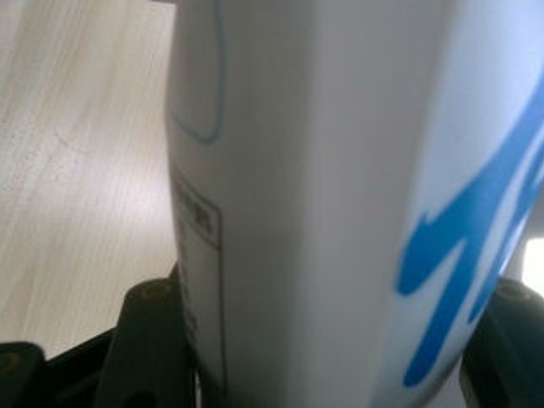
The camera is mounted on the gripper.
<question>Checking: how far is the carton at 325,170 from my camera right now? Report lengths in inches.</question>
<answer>1.7 inches</answer>
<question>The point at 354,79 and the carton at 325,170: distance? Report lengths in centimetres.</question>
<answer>1.1 centimetres</answer>
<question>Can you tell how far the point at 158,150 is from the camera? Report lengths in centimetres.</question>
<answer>29.6 centimetres</answer>
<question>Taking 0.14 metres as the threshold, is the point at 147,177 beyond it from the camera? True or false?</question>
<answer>true</answer>
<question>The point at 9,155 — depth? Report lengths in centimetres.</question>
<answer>14.9 centimetres</answer>
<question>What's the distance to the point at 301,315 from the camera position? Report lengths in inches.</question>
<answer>2.0 inches</answer>
